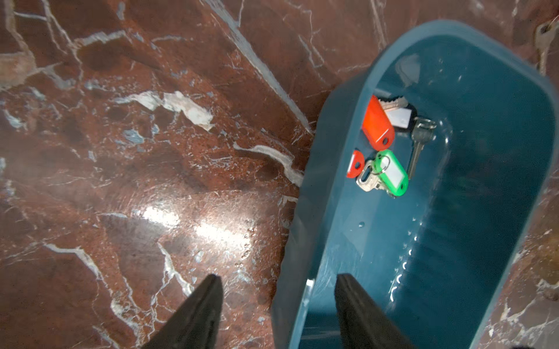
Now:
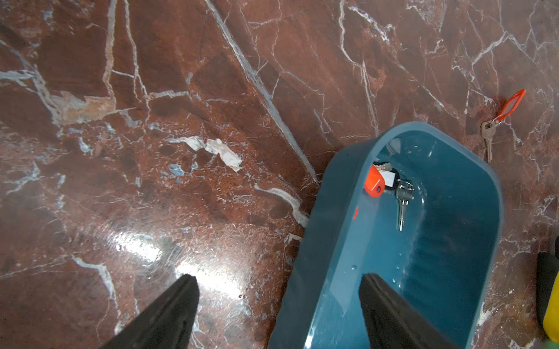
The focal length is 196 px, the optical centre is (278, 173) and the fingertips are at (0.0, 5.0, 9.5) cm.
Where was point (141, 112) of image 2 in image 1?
[71, 68]
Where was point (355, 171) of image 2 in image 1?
[348, 109]
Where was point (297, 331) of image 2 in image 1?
[290, 300]
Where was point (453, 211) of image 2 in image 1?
[486, 148]
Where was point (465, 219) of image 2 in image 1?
[501, 156]
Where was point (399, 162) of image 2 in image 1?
[419, 95]
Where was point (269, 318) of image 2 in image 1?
[271, 282]
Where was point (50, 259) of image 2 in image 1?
[21, 248]
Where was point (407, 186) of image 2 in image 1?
[426, 124]
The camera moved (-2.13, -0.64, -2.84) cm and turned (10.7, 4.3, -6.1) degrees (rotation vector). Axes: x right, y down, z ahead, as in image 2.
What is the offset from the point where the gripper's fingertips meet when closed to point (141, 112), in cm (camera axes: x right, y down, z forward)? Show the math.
Match in image 1: (71, 68)
Lens distortion: small
Corrected for the turn = (71, 68) rotated by (-10.7, -4.3, 6.1) degrees = (69, 84)
Shift in x = 69 - 141 = -72 px
Pixels from centre = 69 - 278 = -209 px
Depth = (focal length * move right - pixels from centre * move ahead) / shift = (196 * (-2.13) - (-209) * (-2.84)) / (-72) = (-417.48 - 593.56) / (-72) = -1011.04 / (-72) = 14.0 cm
Right of the camera: about -9.8 cm
Down from the camera: about -4.1 cm
Offset = (right, down, depth) - fingertips = (-9.8, -4.1, 14.0) - (0.0, 5.0, 9.5) = (-9.8, -9.1, 4.5) cm
Is that point where the fingertips would close? no
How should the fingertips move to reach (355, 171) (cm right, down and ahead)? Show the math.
Match in image 1: (348, 109)
Lens distortion: small
Corrected for the turn = (348, 109) rotated by (-10.7, -4.3, 6.1) degrees = (334, 155)
Shift in x = 334 - 355 = -21 px
Pixels from centre = 334 - 278 = 56 px
Depth = (focal length * move right - pixels from centre * move ahead) / shift = (196 * (-2.13) - 56 * (-2.84)) / (-21) = (-417.48 - (-159.04)) / (-21) = -258.44 / (-21) = 12.3 cm
Right of the camera = (x - centre x) * depth / focal length = (355 - 278) * 12.3 / 196 = 4.8 cm
Down from the camera = (y - centre y) * depth / focal length = (171 - 173) * 12.3 / 196 = -0.1 cm
Offset = (right, down, depth) - fingertips = (4.8, -0.1, 12.3) - (0.0, 5.0, 9.5) = (4.8, -5.1, 2.8) cm
Is that point where the fingertips would close? no
